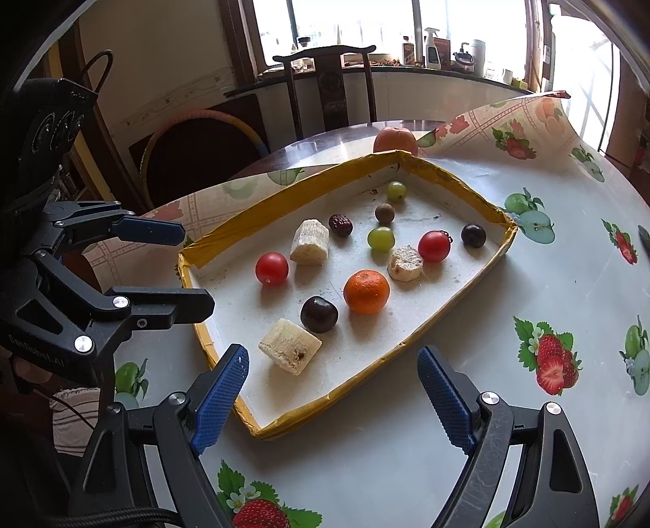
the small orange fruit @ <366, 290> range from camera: 18.2cm
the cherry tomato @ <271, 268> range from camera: 21.2cm
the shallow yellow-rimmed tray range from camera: 16.3cm
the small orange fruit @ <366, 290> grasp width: 3.5cm
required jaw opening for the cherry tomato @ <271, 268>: 3.0cm
